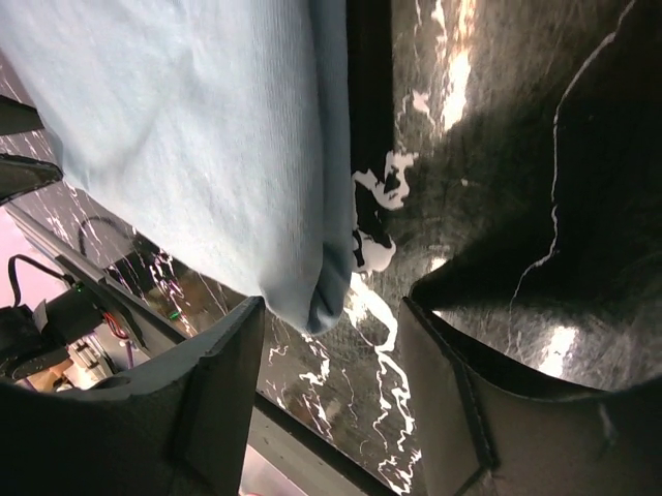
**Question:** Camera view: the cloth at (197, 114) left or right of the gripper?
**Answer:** Confirmed: left.

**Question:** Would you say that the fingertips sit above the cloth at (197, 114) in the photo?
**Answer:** No.

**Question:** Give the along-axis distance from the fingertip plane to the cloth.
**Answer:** Around 3.5 cm forward.

